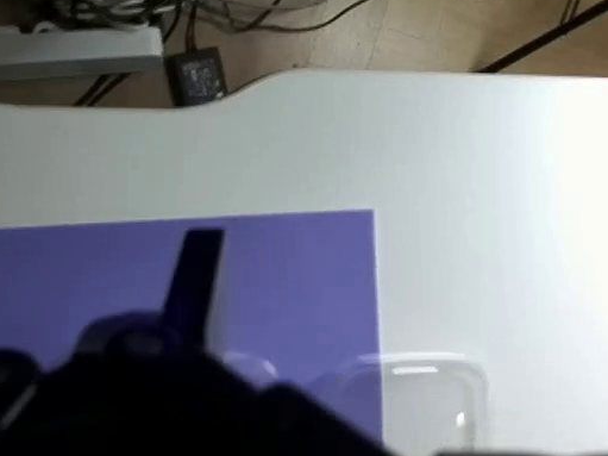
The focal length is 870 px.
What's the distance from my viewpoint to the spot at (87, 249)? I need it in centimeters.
56.0 centimeters
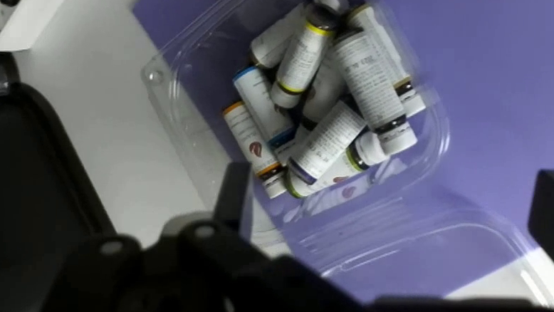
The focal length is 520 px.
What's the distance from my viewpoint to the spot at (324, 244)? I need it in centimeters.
40.8 centimeters
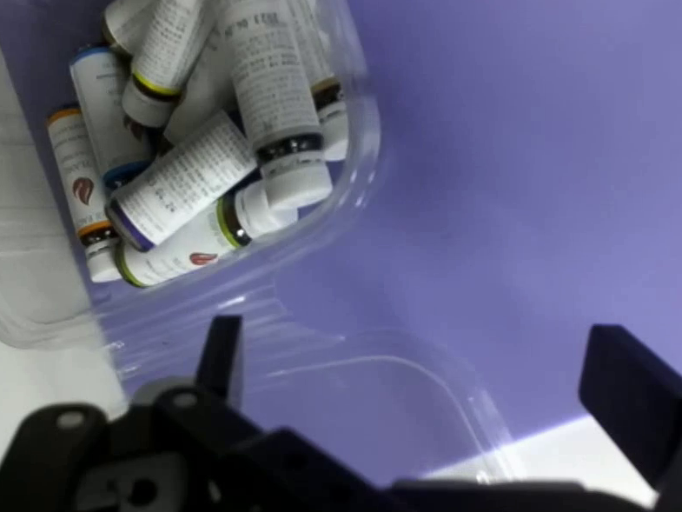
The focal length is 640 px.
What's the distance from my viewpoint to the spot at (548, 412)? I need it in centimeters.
21.2 centimeters
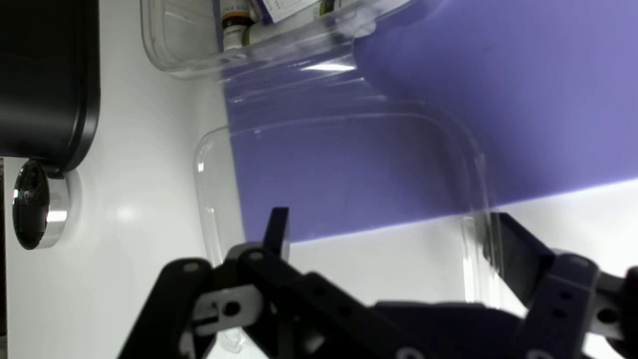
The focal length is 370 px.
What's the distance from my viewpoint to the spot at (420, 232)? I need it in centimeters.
18.8 centimeters
